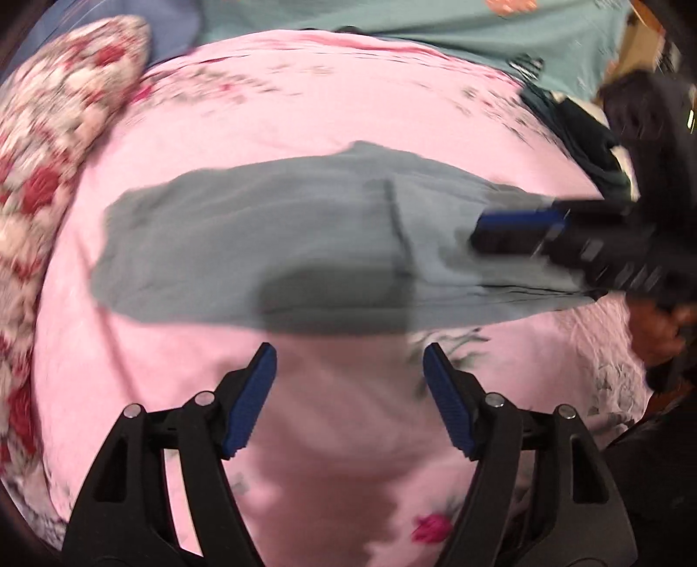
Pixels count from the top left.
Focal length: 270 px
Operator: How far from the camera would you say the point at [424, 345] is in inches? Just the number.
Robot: 6.7
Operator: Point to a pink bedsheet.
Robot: [327, 114]
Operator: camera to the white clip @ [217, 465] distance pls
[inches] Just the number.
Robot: not visible
